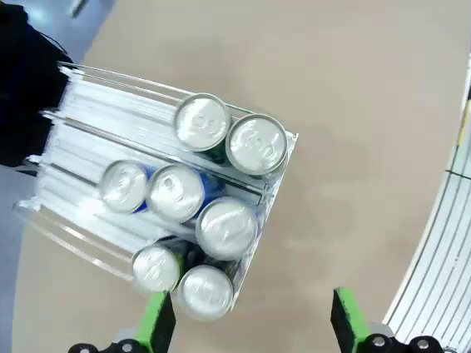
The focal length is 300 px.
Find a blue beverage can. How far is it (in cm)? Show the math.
Location: (180, 191)
Edge pixels: (174, 220), (193, 169)
Apparent size = sqrt((193 - 174)^2 + (220 - 169)^2) = 54 px
Physical size ≈ 4.8 cm
Distance = focal length * physical size / apparent size = 300 * 4.8 / 54 = 26.7 cm
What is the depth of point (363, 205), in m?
0.382
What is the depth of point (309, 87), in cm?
38.3
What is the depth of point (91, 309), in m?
0.411
